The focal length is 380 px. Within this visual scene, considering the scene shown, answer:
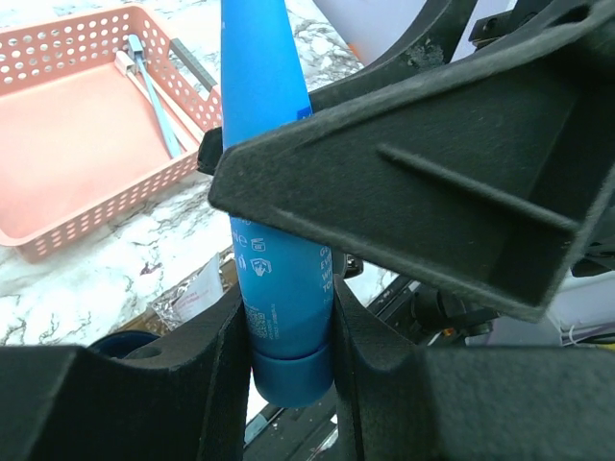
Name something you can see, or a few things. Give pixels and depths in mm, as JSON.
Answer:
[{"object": "marble table", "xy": [107, 274], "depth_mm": 414}, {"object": "pink basket", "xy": [97, 206], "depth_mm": 360}, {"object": "toothpaste tube", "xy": [264, 96], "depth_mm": 84}]

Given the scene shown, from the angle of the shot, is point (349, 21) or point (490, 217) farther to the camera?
point (349, 21)

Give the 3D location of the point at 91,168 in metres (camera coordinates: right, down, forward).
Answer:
(-0.262, -0.080, 0.446)

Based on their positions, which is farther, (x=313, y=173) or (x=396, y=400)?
(x=313, y=173)

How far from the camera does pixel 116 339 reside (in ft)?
0.99

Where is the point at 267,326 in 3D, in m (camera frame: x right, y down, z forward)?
(-0.012, 0.026, 0.107)

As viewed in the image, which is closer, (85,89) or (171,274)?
(171,274)

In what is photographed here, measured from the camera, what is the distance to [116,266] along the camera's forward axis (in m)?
0.42

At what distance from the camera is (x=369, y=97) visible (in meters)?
0.08

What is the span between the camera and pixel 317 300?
0.11m

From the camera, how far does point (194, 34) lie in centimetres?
60.7

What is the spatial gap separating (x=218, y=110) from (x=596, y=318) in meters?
0.75

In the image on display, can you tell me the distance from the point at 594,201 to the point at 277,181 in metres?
0.07

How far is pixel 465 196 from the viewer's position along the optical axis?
87mm

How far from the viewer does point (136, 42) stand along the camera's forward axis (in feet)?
1.62

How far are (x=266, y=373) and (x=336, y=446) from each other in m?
0.40

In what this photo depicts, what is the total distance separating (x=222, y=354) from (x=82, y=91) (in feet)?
1.72

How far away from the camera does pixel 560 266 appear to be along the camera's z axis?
0.272 ft
